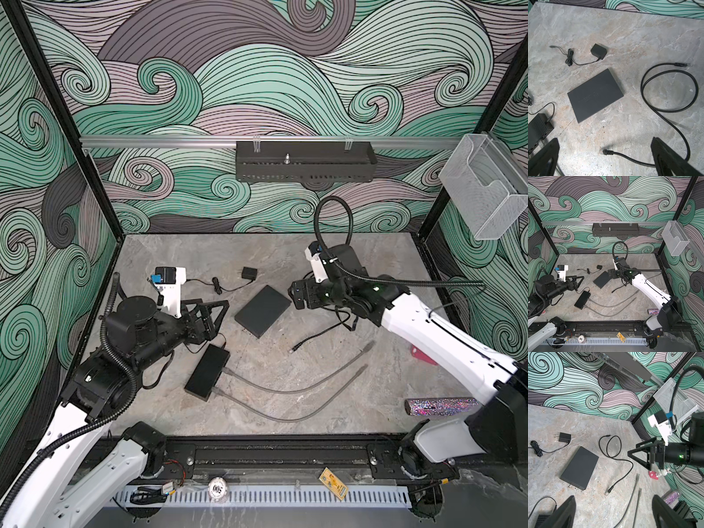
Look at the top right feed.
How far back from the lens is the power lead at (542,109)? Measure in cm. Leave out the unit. 36.3
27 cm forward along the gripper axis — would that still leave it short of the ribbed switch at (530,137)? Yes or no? no
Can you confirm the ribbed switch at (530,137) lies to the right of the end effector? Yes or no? no
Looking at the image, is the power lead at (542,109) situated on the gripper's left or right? left
